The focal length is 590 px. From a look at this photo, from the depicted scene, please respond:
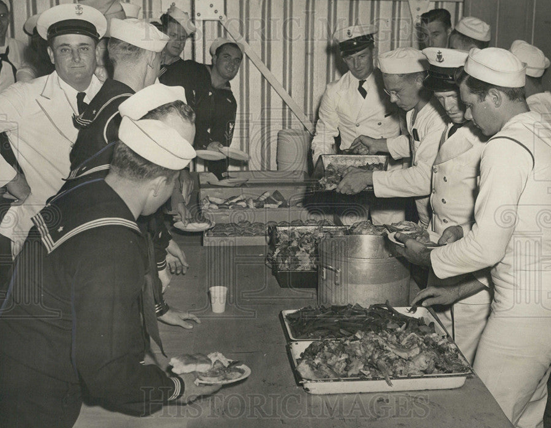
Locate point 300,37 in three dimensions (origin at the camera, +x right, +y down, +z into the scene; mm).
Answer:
(244, -1725, 5820)

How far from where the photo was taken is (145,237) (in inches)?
86.5

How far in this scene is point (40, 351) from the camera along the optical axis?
6.66ft

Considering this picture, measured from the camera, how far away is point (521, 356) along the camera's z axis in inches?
97.2

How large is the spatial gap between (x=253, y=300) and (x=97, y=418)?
936mm

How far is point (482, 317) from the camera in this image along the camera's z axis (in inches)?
114

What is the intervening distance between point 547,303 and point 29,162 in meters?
2.31

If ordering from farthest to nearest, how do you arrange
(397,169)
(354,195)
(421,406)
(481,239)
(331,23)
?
(331,23) → (354,195) → (397,169) → (481,239) → (421,406)

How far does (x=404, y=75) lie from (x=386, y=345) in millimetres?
2115

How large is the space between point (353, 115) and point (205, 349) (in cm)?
296

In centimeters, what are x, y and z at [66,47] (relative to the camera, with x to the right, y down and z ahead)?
(-90, -72, 257)

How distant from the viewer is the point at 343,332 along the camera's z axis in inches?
87.3

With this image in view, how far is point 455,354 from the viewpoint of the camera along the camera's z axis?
2.04 m

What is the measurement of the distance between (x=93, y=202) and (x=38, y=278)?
0.30 meters

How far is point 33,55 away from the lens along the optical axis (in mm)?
2823

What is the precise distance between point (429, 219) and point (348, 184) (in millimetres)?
608

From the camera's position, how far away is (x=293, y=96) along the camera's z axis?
5963mm

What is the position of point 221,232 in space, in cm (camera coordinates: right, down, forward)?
(-32, 11, 355)

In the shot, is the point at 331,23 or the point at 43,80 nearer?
the point at 43,80

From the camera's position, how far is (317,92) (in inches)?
236

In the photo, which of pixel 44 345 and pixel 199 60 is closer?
pixel 44 345

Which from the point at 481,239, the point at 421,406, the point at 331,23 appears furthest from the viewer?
the point at 331,23

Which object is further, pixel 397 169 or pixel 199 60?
pixel 199 60
